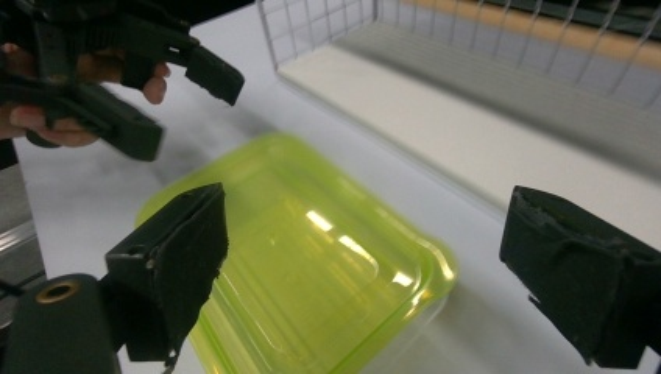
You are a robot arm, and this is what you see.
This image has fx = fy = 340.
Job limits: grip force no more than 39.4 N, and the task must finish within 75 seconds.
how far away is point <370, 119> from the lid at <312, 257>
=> Approx. 13.2 cm
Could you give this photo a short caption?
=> Open gripper above a green-lidded container
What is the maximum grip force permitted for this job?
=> The grip force may not exceed 39.4 N.
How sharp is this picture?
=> It is rather soft, with blur across the container and background.
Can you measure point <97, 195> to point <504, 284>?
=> Approx. 30.9 cm
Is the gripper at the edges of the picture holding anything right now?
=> No, nothing
